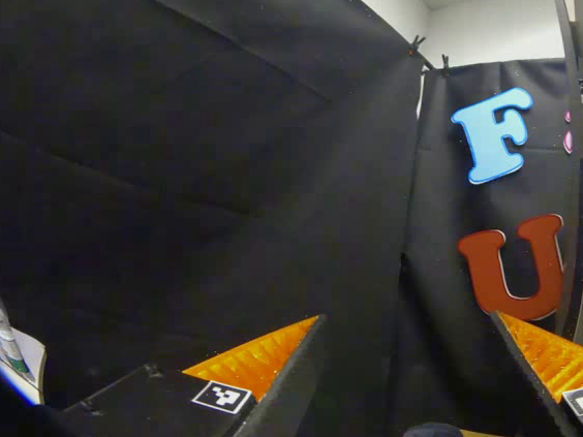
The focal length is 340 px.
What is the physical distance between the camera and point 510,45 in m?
1.195

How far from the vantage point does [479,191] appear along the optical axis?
2.989 ft

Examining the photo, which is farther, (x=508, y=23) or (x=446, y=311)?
(x=508, y=23)

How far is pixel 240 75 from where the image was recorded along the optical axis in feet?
2.057

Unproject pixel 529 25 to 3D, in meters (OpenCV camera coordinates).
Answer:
(1.131, -1.140, 1.114)

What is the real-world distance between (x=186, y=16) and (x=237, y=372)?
0.642 meters

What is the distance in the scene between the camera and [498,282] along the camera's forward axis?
2.750 ft

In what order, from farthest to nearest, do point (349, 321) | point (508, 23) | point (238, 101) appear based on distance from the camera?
1. point (508, 23)
2. point (349, 321)
3. point (238, 101)

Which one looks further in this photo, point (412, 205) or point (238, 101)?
point (412, 205)

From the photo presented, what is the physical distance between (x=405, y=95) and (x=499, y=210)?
564 mm

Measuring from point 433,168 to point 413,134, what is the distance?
0.584 ft

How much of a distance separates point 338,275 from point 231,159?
45.6cm

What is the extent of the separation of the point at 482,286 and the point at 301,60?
34.57 inches

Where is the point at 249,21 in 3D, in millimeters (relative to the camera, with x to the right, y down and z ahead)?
(-130, -449, 594)

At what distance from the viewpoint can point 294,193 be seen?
0.784 m

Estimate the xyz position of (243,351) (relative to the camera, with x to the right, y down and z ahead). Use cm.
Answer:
(-2.4, 5.8, 12.2)

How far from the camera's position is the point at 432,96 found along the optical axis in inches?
41.69

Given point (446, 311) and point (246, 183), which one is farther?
point (446, 311)

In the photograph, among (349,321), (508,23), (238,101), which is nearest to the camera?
(238,101)

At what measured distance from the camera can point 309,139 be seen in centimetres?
78.9

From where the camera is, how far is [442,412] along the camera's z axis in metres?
0.917

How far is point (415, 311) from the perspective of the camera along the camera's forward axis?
3.342ft

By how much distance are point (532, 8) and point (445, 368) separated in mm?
2020
